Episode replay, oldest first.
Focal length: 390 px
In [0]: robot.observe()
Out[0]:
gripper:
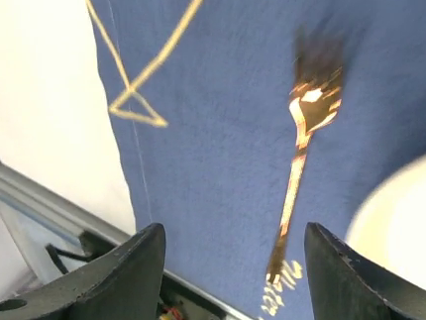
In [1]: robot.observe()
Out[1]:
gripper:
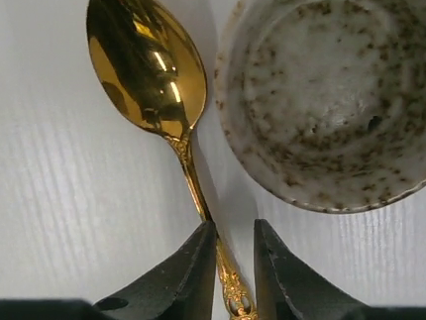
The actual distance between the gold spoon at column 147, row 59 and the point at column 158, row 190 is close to 51 mm.
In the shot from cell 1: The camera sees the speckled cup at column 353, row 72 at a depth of 129 mm.
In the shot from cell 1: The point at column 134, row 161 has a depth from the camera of 149 mm.
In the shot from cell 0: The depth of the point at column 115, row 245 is 421 mm.
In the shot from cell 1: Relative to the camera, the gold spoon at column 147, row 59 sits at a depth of 124 mm.
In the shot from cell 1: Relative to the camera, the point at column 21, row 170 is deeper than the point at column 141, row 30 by 31 mm.
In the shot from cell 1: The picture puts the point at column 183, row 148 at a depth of 136 mm.
